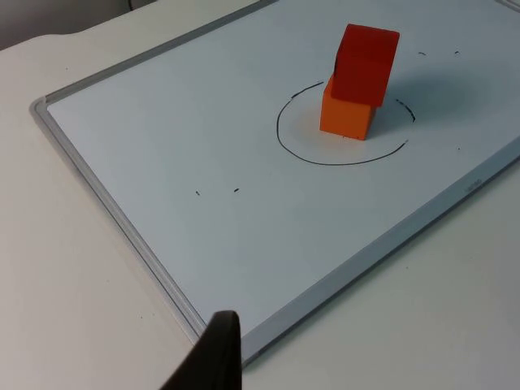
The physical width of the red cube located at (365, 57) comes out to 4.9 centimetres.
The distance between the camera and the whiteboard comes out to 52.2 centimetres.
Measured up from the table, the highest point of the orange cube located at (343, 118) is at 5.2 centimetres.
